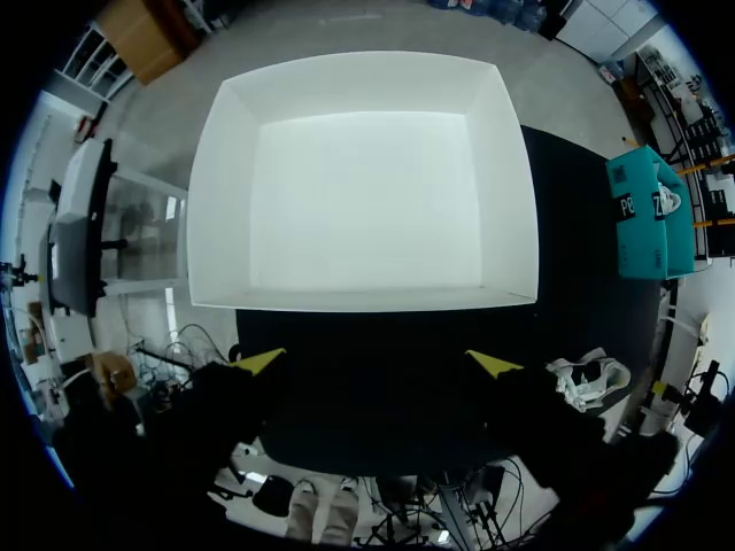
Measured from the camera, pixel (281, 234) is 0.349 metres away.
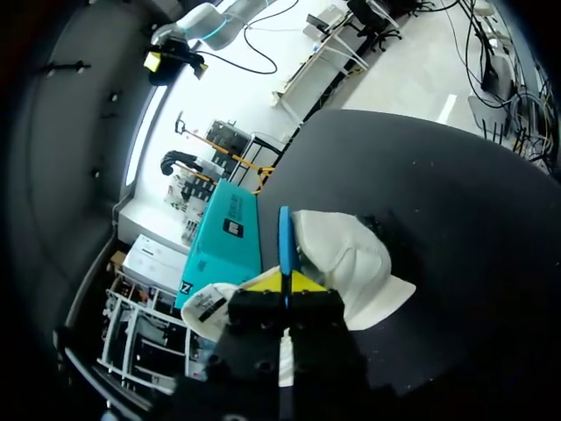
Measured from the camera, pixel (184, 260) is 3.165 metres away.
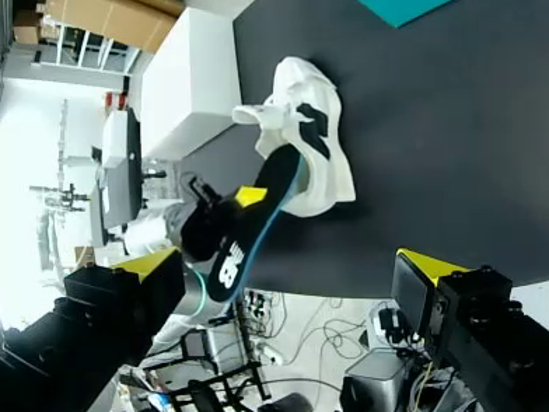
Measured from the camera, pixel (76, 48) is 3.528 metres away.
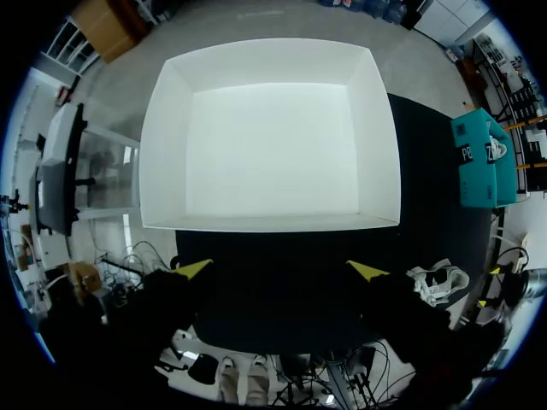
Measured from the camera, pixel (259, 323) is 0.361 metres away.
